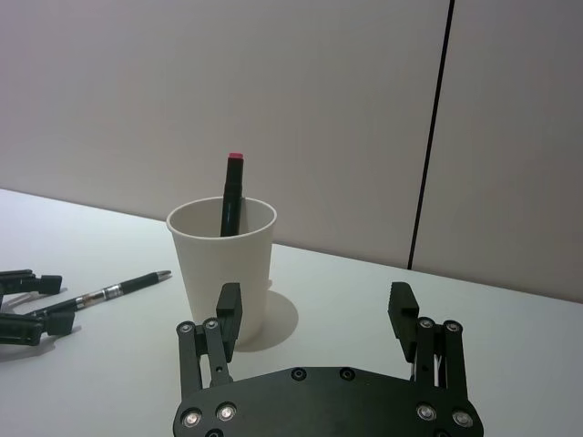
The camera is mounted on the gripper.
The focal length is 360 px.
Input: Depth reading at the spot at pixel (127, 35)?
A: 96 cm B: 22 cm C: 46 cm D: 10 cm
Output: C
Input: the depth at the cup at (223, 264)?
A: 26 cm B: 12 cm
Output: A
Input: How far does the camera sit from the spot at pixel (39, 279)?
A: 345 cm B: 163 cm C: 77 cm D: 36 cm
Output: D
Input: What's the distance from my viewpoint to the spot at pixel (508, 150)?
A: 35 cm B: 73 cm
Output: A
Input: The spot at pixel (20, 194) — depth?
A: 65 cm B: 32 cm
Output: A
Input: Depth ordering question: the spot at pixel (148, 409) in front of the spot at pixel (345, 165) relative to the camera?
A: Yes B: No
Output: A
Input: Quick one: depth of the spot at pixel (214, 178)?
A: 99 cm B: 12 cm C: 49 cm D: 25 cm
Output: C
